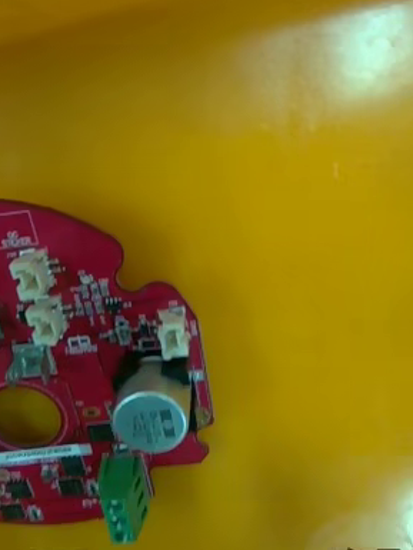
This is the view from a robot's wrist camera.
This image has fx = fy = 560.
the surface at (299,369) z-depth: 14 centimetres
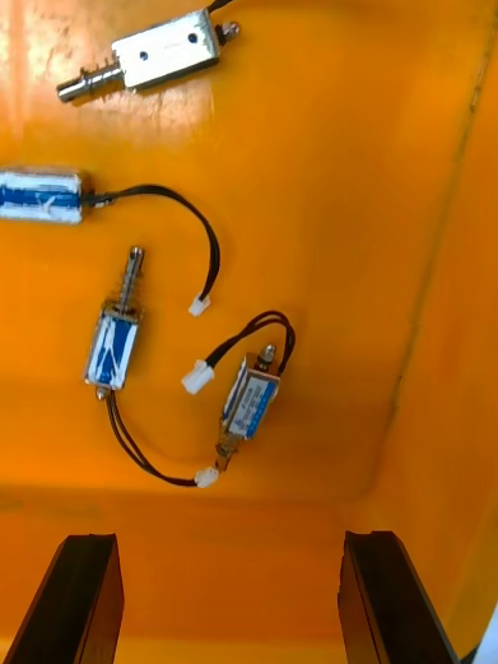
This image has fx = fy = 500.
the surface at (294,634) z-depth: 18 centimetres
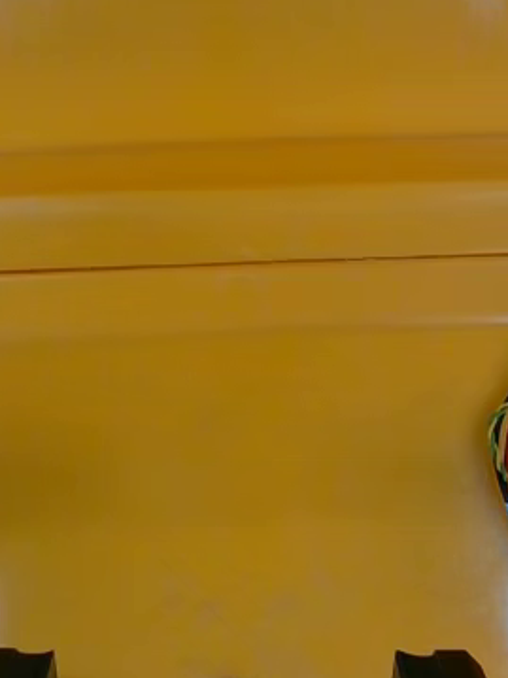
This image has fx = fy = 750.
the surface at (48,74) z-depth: 20 centimetres
